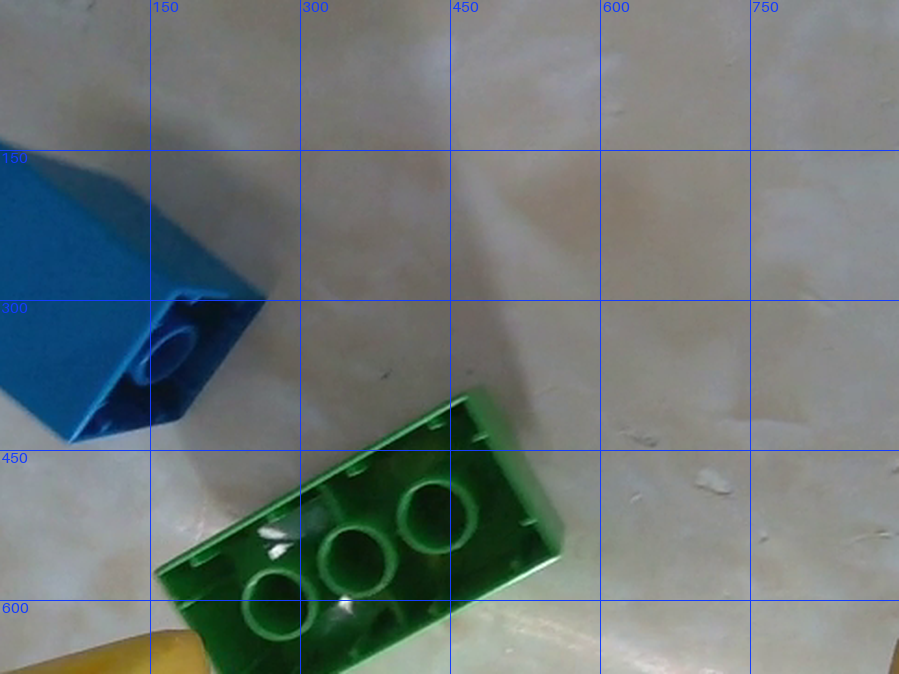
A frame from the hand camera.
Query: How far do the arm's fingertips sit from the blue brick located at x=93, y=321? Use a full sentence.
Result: Right now, the blue brick located at x=93, y=321 is 3.5 inches from the gripper tips.
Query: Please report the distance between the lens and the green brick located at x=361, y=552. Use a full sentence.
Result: The green brick located at x=361, y=552 lies at roughly 5.2 inches from the camera.
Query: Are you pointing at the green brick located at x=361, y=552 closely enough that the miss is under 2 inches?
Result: Yes.
